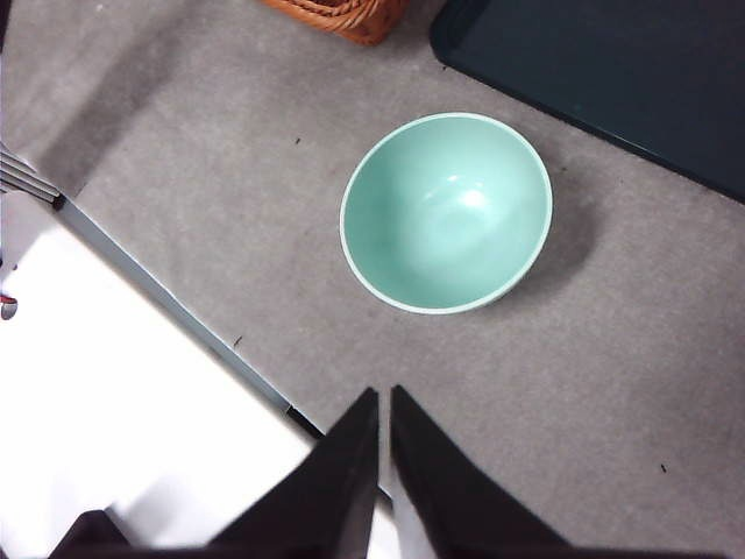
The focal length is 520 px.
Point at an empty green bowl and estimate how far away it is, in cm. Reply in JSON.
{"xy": [446, 213], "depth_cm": 34.0}
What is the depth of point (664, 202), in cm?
30.9
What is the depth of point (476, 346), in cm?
32.1
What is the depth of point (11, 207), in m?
0.489
